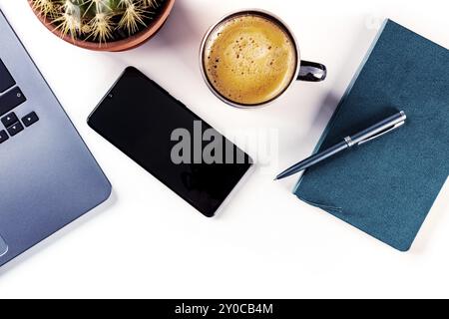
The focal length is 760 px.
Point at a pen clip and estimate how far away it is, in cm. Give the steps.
Location: (382, 133)
Edge pixels: (357, 145), (404, 122)
Span in the image = sqrt((404 - 357)^2 + (145 - 122)^2) = 52 px
Real span ≈ 4.9 cm
Distance = focal length * real span / span in the image = 760 * 4.9 / 52 = 71.6 cm
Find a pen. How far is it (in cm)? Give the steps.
Location: (349, 143)
Edge pixels: (274, 179), (406, 116)
Span in the image = sqrt((406 - 274)^2 + (179 - 116)^2) = 146 px
Real span ≈ 13.8 cm
Distance = focal length * real span / span in the image = 760 * 13.8 / 146 = 71.8 cm
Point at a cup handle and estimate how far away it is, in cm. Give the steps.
Location: (312, 72)
Edge pixels: (299, 71), (326, 72)
Span in the image = sqrt((326 - 299)^2 + (72 - 71)^2) = 27 px
Real span ≈ 2.4 cm
Distance = focal length * real span / span in the image = 760 * 2.4 / 27 = 67.6 cm
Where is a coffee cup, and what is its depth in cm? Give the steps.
Location: (253, 59)
Edge pixels: (200, 51), (326, 71)
Span in the image = sqrt((326 - 200)^2 + (71 - 51)^2) = 128 px
Real span ≈ 11.7 cm
Distance = focal length * real span / span in the image = 760 * 11.7 / 128 = 69.5 cm
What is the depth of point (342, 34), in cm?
72.8
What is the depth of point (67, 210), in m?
0.74
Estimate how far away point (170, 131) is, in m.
0.74
